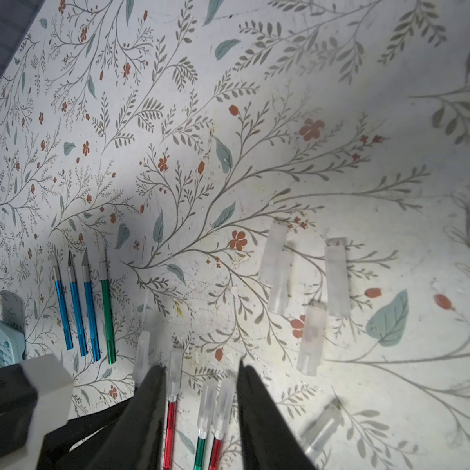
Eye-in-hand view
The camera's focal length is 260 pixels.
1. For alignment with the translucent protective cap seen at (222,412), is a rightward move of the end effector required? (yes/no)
yes
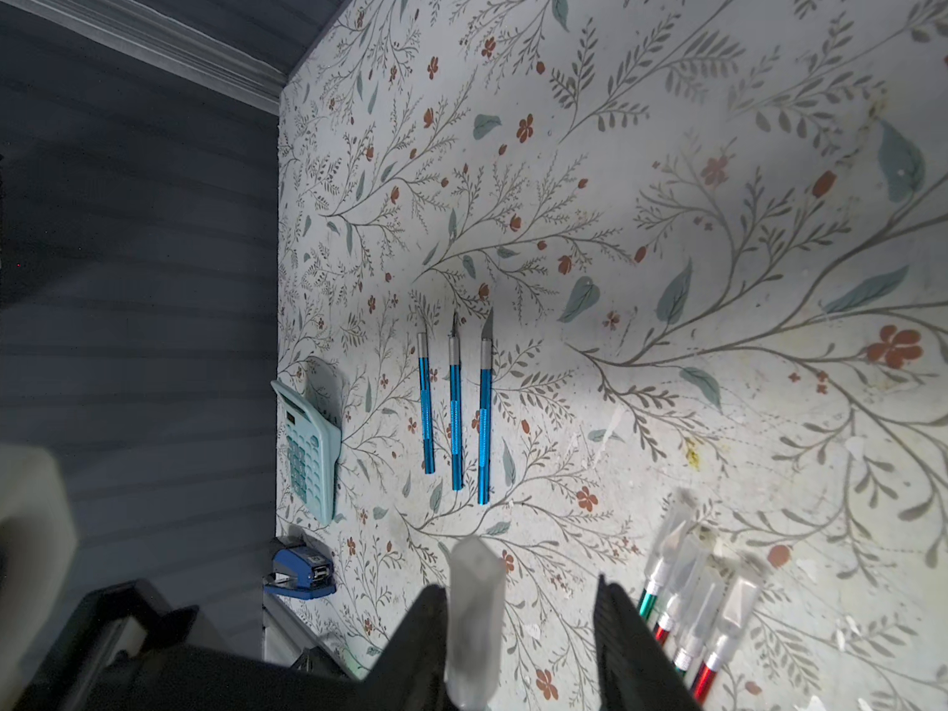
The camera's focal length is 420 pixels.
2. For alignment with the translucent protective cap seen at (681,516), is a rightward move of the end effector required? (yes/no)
yes
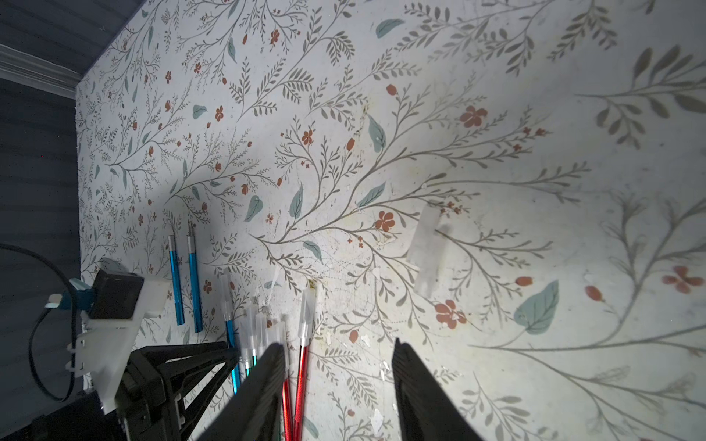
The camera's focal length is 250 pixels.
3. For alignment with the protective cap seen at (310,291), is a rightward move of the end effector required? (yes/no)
no
